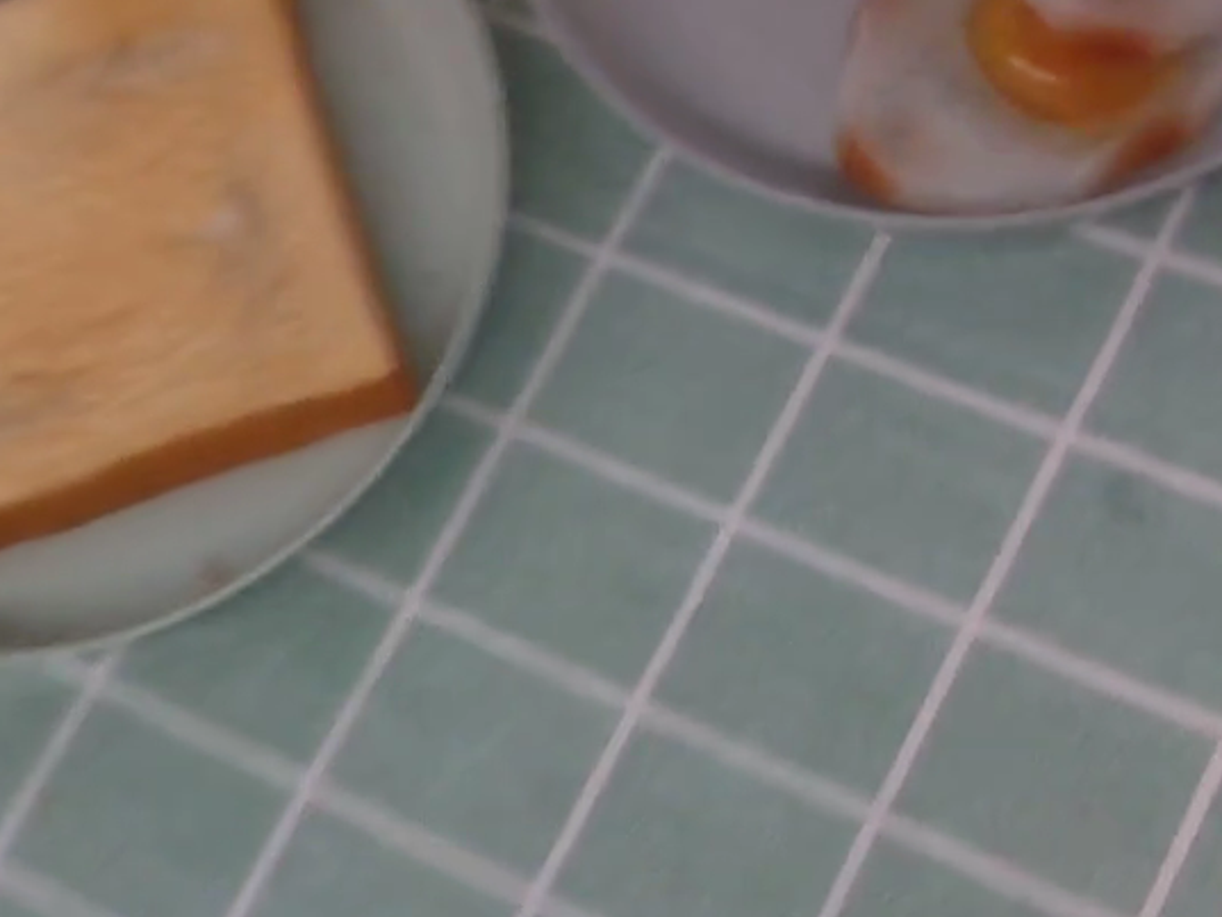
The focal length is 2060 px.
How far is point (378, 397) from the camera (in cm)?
39.6
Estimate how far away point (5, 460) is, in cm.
40.0
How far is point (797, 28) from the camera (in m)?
0.424
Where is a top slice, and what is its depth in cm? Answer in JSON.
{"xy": [62, 230], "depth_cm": 41.4}
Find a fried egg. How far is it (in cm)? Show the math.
Position in the image: (1004, 117)
Endpoints: (853, 40), (1182, 146)
Span in pixels = √((1182 - 853)² + (146 - 40)²) = 346 px
True span ≈ 6.7 cm
Depth = focal length × true span / span in pixels = 2060 × 6.7 / 346 = 39.9 cm
